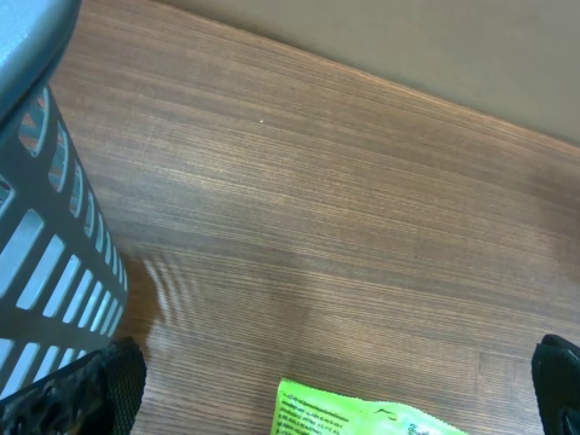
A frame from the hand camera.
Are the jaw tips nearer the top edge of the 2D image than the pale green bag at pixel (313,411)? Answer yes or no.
Yes.

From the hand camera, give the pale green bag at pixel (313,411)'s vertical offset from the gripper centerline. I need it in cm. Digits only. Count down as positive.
18.5

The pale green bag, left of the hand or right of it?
left

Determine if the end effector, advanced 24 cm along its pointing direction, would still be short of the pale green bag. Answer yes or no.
No.

